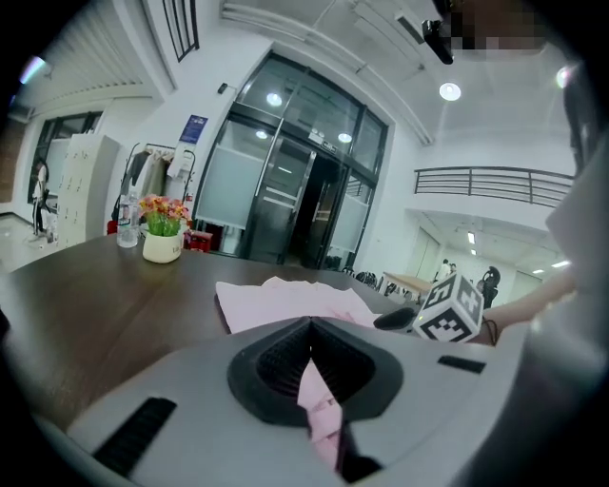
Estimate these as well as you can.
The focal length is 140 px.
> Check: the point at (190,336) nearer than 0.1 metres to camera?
No
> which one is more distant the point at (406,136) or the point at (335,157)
The point at (406,136)
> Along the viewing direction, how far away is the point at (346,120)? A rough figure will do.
2.7 metres
